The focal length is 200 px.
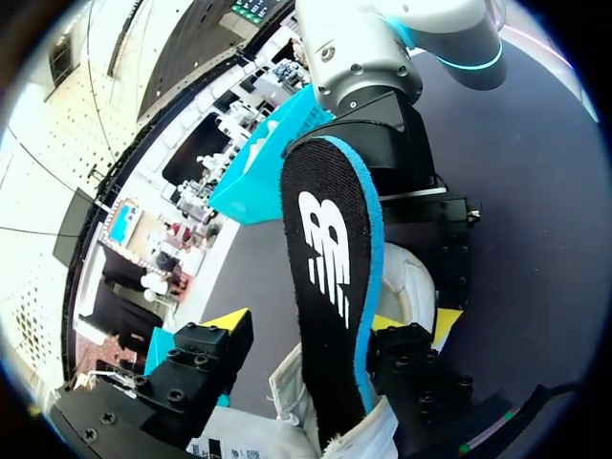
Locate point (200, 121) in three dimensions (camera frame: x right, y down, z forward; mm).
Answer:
(-3383, -3669, 5229)

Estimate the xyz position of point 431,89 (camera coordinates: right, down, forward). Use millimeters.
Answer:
(276, -313, 286)

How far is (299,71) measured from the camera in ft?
16.715

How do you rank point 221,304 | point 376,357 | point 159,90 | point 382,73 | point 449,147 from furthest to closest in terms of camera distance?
point 159,90 → point 221,304 → point 449,147 → point 382,73 → point 376,357

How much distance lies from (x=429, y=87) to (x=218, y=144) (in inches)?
241.91

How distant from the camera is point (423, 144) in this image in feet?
0.349

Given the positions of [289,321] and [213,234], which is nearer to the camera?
[289,321]

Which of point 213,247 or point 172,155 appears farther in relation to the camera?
point 172,155

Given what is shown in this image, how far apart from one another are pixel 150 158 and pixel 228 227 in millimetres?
4069

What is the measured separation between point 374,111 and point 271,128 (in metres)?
0.585

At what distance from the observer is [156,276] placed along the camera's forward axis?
3.661 metres

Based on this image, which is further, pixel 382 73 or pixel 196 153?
pixel 196 153

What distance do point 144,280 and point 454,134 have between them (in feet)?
17.486

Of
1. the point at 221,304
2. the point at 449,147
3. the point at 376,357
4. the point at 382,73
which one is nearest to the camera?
the point at 376,357

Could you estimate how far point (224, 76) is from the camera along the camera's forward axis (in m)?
5.204

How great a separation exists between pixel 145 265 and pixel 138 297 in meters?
1.505

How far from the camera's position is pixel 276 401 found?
99 millimetres

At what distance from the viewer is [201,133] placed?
499.6 centimetres

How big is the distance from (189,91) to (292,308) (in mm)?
7920

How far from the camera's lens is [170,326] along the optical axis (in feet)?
12.126

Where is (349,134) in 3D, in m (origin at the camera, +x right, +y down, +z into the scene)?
(0.020, -0.045, 0.082)

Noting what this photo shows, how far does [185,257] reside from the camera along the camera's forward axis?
3.719 metres

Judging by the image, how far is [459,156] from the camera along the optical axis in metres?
0.196
